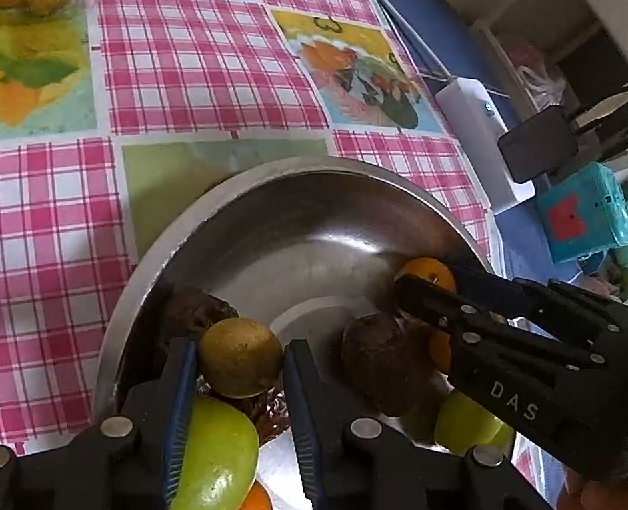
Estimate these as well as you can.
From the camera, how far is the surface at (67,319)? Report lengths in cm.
approx. 13.7 cm
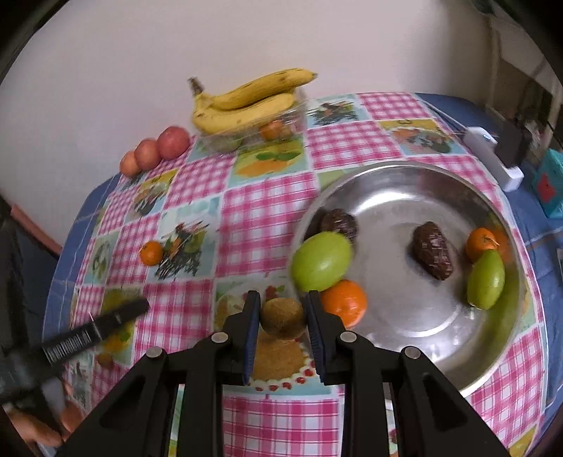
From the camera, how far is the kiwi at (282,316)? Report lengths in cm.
approx. 10.8 cm
